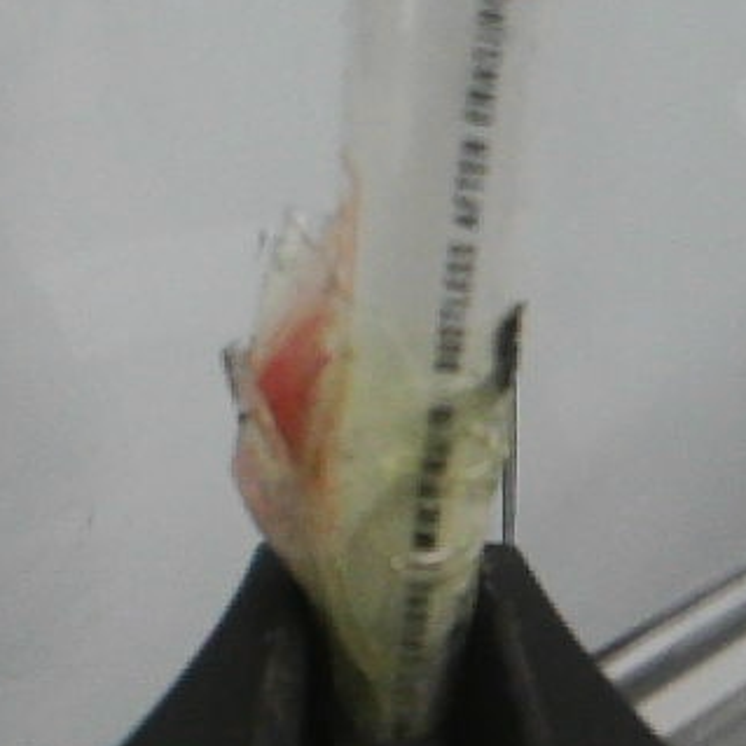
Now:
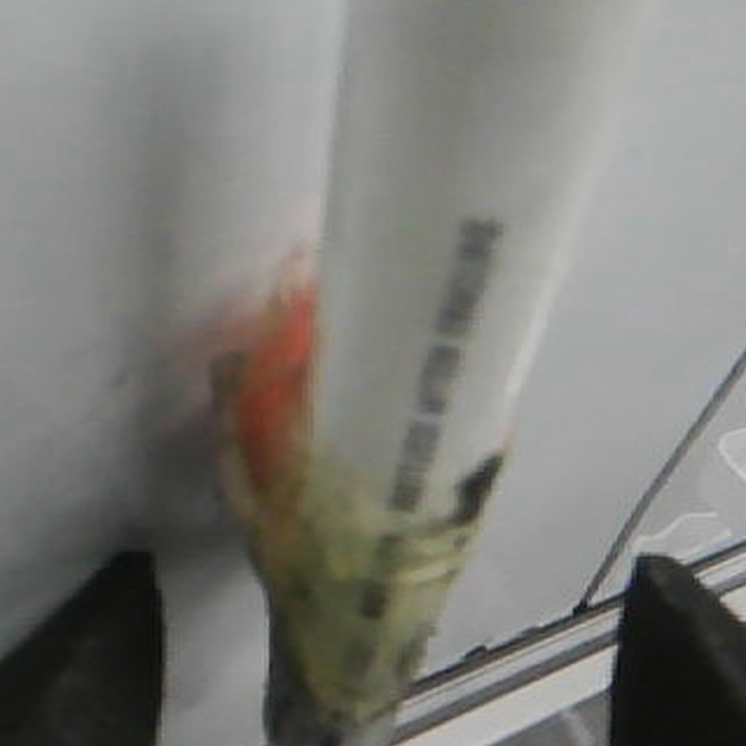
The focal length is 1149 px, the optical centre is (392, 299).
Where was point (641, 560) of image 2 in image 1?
on the gripper
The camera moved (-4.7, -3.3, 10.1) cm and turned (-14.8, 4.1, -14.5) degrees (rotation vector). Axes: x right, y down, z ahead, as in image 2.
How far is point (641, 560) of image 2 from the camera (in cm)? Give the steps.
Match in image 1: it moves with the camera, so can't triangulate
Depth by eye: about 11.2 cm
